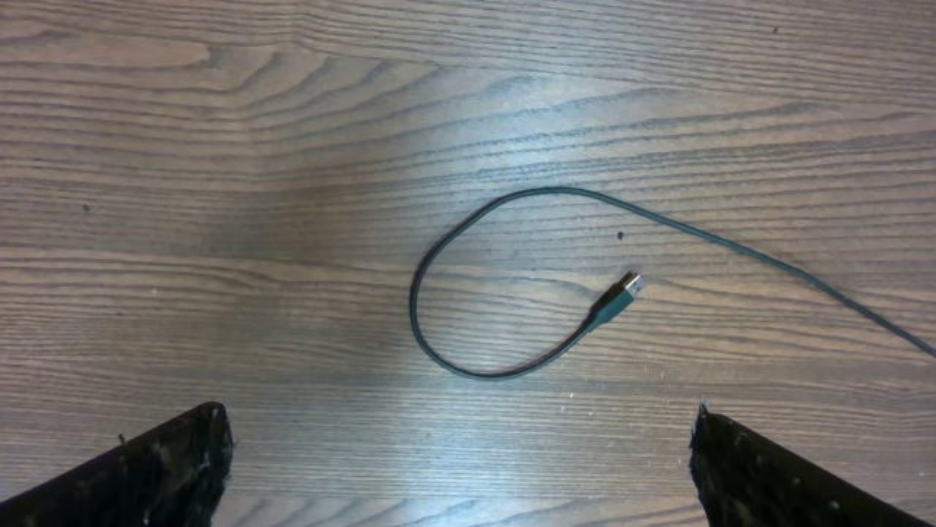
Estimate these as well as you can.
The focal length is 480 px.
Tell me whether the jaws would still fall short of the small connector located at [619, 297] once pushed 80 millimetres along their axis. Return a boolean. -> True
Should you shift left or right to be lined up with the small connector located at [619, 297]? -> Right.
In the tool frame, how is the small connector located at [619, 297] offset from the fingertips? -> 99 millimetres to the right, 85 millimetres down, 200 millimetres forward.
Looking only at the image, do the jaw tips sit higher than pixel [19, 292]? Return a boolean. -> False.
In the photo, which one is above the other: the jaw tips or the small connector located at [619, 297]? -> The small connector located at [619, 297].
